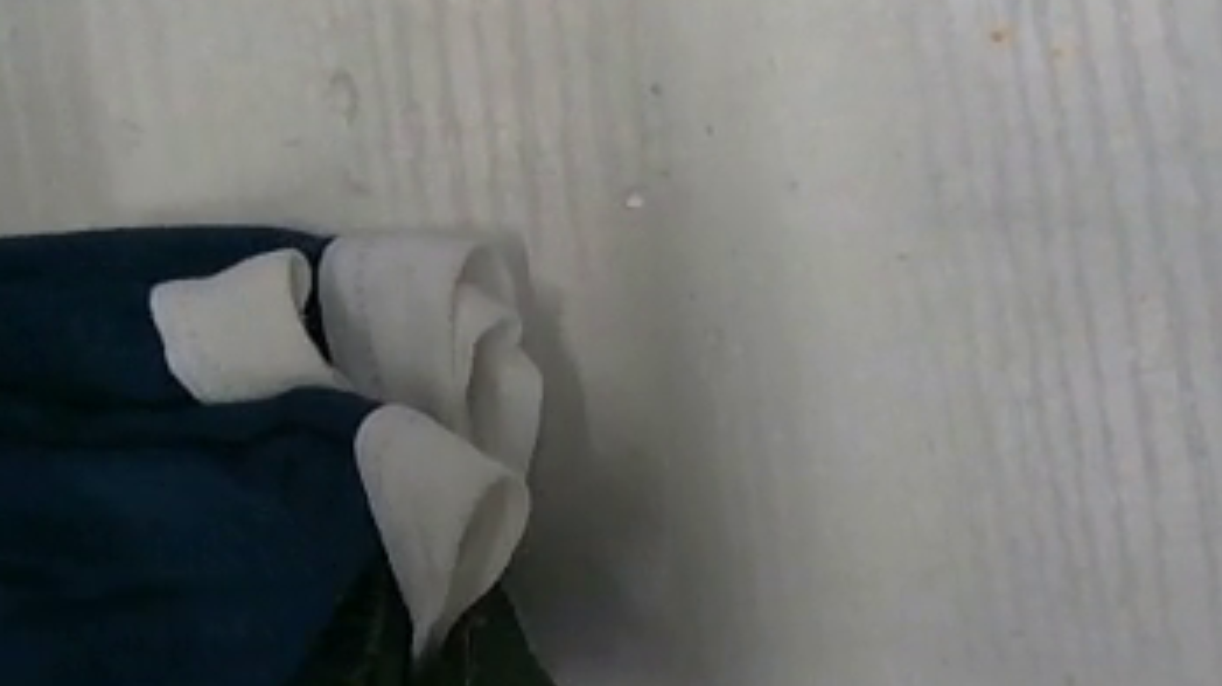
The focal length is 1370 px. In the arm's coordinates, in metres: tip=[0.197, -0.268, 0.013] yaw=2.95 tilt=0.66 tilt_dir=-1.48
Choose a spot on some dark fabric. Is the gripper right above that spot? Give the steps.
Dark fabric: at (99, 561)
Where the gripper would land: (461, 560)
Gap right in the image ~ -0.037 m
Gap up in the image ~ 0.002 m
Image right, in the arm's axes = (cos(yaw), sin(yaw)) = (cos(2.95), sin(2.95)) = (-0.982, 0.190)
Image up, in the arm's axes = (-sin(yaw), cos(yaw)) = (-0.190, -0.982)
Move = gap right * image right + gap up * image up = -0.037 * (-0.982, 0.190) + 0.002 * (-0.190, -0.982) = (0.036, -0.009) m
Target = tip + move = (0.197, -0.268) + (0.036, -0.009) = (0.233, -0.277) m
Length of the move = sqrt(0.036**2 + (-0.009)**2) = 0.037 m
Lined up (within 0.02 m)? 0.037 >= 0.02, so no
